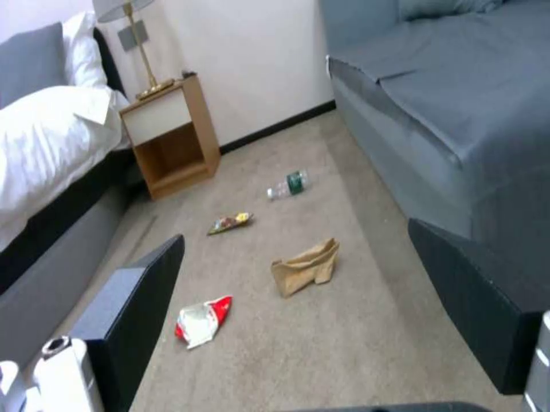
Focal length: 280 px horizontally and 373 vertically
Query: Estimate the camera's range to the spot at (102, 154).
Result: 140.4 centimeters
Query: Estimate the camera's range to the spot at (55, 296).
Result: 102.8 centimeters
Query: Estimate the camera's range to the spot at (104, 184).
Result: 145.8 centimeters
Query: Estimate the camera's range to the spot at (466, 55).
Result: 63.9 centimeters
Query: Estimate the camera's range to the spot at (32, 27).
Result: 166.9 centimeters
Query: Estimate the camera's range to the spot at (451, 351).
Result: 49.9 centimeters
